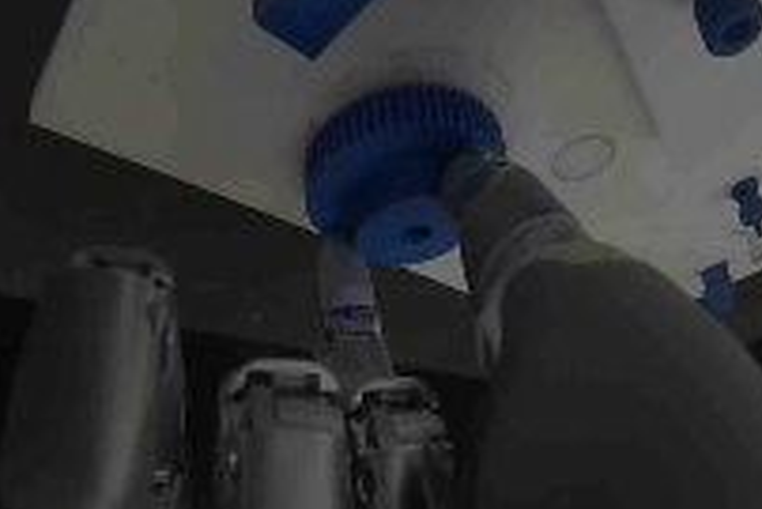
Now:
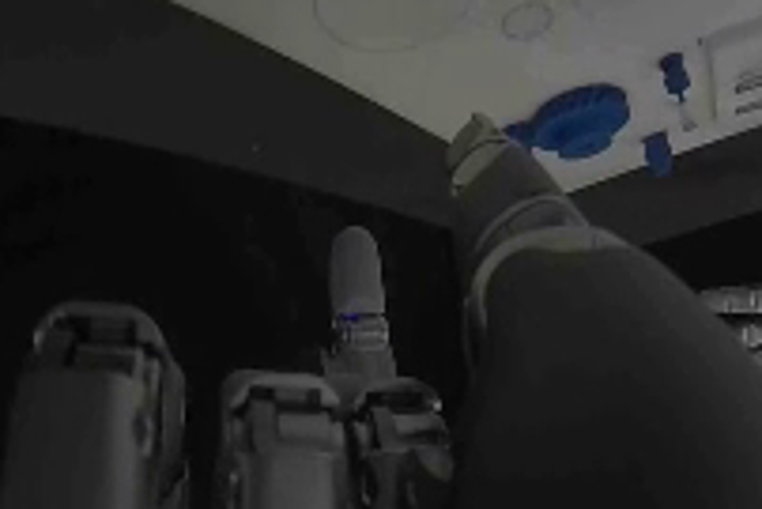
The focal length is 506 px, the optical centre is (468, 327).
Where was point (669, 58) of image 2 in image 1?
[743, 185]
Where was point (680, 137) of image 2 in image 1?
[744, 266]
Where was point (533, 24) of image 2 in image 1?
[592, 162]
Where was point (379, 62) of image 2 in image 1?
hidden
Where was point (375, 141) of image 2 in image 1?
[398, 305]
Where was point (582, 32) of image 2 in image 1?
[650, 166]
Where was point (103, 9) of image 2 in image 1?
[45, 164]
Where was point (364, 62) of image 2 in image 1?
hidden
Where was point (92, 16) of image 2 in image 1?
[33, 173]
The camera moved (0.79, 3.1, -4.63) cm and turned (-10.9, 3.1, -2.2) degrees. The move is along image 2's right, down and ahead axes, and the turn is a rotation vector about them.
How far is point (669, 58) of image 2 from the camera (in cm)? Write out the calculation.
In image 1: (743, 185)
Lens distortion: too large to triangulate
Depth ≈ 24.8 cm
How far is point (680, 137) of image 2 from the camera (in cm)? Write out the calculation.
In image 1: (744, 266)
Lens distortion: too large to triangulate
Depth ≈ 36.5 cm
